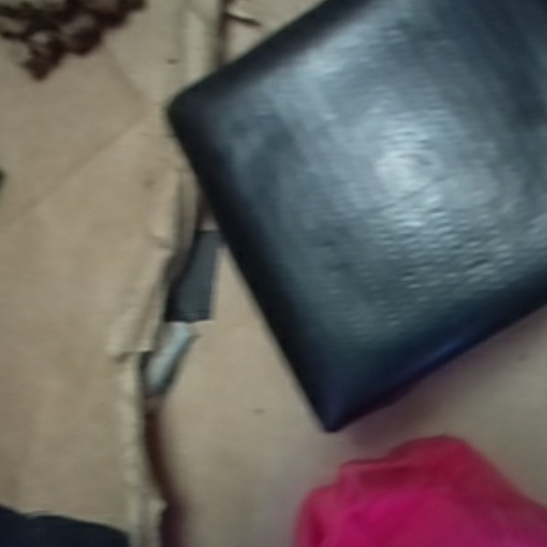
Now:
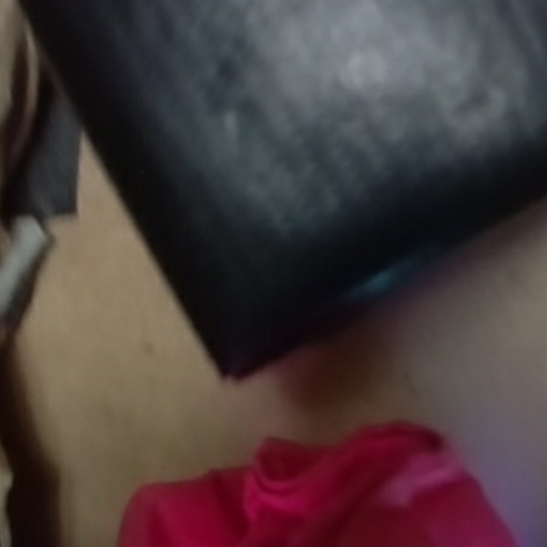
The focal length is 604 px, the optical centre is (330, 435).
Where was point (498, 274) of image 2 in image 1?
[512, 357]
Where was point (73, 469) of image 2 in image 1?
[201, 500]
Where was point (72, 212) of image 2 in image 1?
[210, 318]
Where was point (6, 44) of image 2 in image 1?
[175, 208]
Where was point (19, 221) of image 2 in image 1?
[174, 324]
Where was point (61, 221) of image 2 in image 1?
[202, 324]
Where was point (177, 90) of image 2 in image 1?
[301, 257]
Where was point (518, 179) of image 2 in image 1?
[510, 306]
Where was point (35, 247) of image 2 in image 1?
[183, 341]
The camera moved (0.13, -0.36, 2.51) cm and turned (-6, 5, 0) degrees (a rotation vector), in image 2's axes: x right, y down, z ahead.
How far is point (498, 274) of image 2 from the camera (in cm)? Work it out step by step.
In image 1: (512, 357)
Lens distortion: small
Corrected for the turn = (512, 357) rotated by (6, -5, 0) degrees = (459, 294)
Parallax in x = 459 − 498 = -39 px
Pixels from centre = 459 − 330 = 129 px
Depth = (focal length × move right − pixels from centre × move ahead) / parallax = (604 × 0.13 − 129 × 2.51) / (-39) = (78.52 − 323.79) / (-39) = -245.27 / (-39) = 6.3 cm
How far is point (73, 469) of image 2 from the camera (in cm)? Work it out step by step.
In image 1: (201, 500)
Lens distortion: small
Corrected for the turn = (201, 500) rotated by (6, -5, 0) degrees = (146, 437)
Parallax in x = 146 − 73 = 73 px
Pixels from centre = 146 − 330 = -184 px
Depth = (focal length × move right − pixels from centre × move ahead) / parallax = (604 × 0.13 − (-184) × 2.51) / 73 = (78.52 − (-461.84)) / 73 = 540.36 / 73 = 7.4 cm
